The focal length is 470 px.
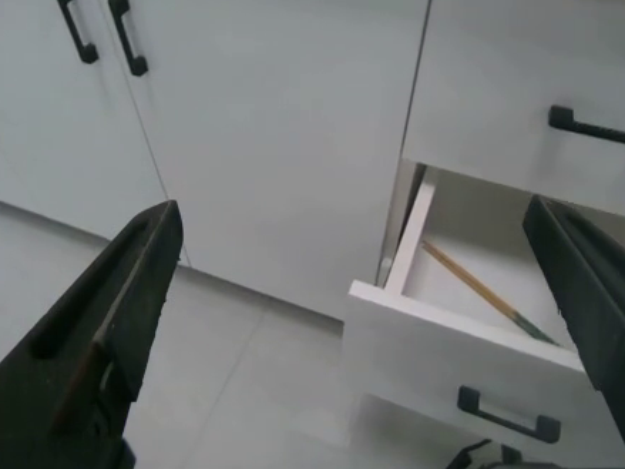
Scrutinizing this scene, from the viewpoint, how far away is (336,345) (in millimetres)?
919

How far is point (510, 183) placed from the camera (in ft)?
1.674

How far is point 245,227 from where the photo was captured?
75.5 cm

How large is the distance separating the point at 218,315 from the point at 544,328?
2.022 feet

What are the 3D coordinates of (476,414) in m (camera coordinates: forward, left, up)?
(0.459, -0.161, -0.177)

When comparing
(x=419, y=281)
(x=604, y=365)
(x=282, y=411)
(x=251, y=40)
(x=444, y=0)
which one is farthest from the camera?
(x=282, y=411)

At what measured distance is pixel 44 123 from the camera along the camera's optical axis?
75.0cm

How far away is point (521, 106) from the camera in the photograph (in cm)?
44.4

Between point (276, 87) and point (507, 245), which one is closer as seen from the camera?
point (276, 87)

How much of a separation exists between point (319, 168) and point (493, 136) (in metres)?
0.218

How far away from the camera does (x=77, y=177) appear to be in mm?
830

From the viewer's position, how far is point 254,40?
500 millimetres

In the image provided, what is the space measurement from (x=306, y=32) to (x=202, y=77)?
0.158 metres

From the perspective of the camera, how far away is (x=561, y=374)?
39.5cm

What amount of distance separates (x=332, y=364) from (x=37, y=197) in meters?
0.671

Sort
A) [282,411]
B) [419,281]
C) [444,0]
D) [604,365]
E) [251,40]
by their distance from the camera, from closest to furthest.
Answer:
1. [604,365]
2. [444,0]
3. [251,40]
4. [419,281]
5. [282,411]

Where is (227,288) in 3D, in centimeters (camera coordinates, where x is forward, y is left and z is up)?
(100.0, 18.4, -11.5)

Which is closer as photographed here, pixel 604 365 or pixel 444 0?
pixel 604 365

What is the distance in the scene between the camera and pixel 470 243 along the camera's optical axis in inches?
26.73

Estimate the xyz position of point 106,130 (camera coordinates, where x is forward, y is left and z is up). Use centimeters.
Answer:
(70.4, 31.1, 15.6)

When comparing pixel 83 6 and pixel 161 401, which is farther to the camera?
pixel 161 401

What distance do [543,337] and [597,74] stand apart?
32.6 centimetres

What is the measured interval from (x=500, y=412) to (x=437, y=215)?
31.5cm
